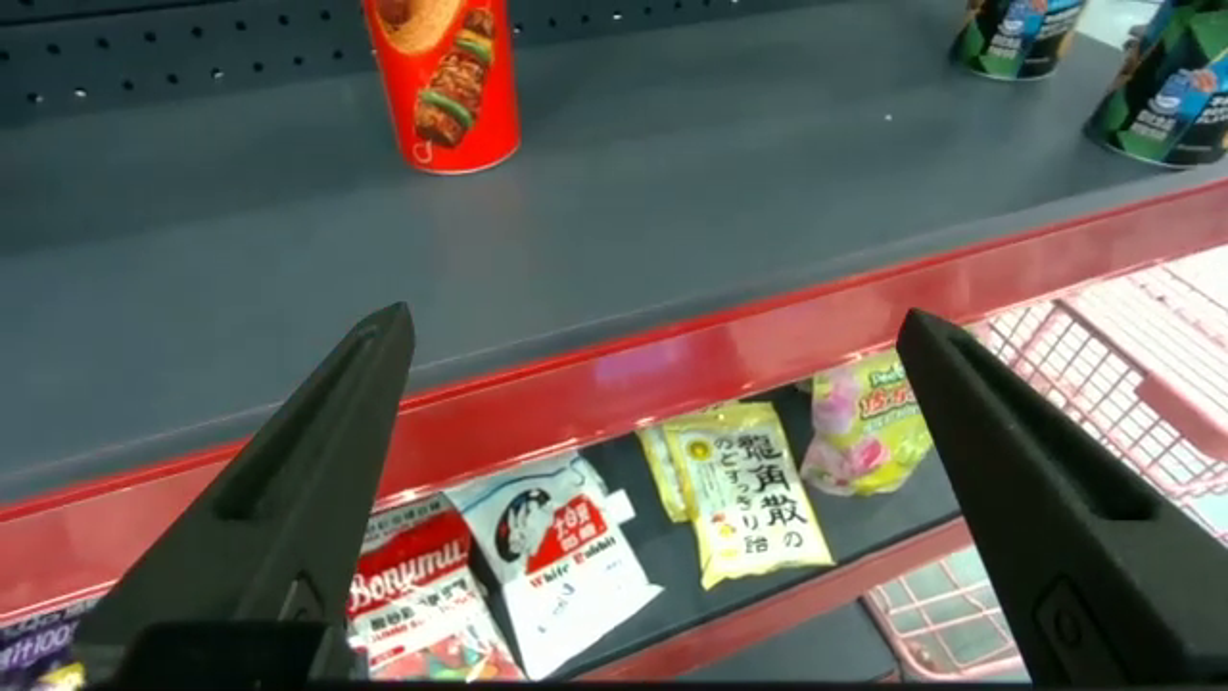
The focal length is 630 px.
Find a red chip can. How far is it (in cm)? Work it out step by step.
Position in the image: (442, 39)
Opposite edges: (386, 89), (512, 78)
Size in the image = sqrt((512 - 386)^2 + (89 - 78)^2) = 126 px
Actual size: about 6.2 cm
Depth = focal length * actual size / size in the image = 630 * 6.2 / 126 = 31.0 cm
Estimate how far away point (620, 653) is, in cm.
55.7
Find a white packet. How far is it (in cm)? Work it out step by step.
Position in the image: (561, 555)
Opposite edges: (500, 582), (620, 530)
Size in the image = sqrt((620 - 500)^2 + (582 - 530)^2) = 131 px
Actual size: about 11.8 cm
Depth = focal length * actual size / size in the image = 630 * 11.8 / 131 = 56.7 cm
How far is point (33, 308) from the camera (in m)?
0.266
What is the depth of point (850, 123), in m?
0.365
